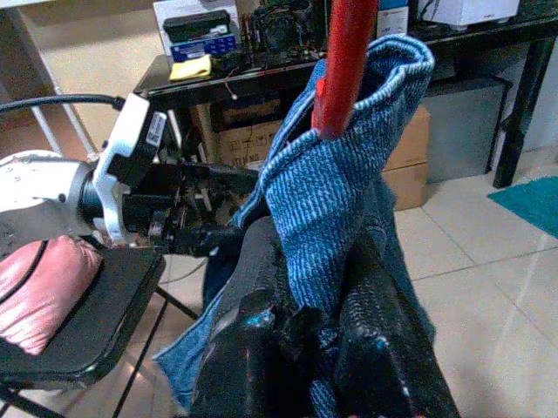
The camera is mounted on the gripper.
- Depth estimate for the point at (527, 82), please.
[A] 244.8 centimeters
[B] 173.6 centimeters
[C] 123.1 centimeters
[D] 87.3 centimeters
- [C]
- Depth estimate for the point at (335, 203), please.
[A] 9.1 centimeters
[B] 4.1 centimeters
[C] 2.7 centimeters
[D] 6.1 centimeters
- [D]
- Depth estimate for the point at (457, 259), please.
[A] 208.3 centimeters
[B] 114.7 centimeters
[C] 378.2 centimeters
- [B]
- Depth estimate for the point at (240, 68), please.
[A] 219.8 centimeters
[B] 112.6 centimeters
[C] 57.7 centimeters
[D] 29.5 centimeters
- [B]
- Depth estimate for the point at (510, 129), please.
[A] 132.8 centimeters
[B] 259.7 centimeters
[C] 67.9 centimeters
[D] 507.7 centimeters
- [A]
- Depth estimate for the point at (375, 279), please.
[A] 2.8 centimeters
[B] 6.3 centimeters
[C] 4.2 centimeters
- [B]
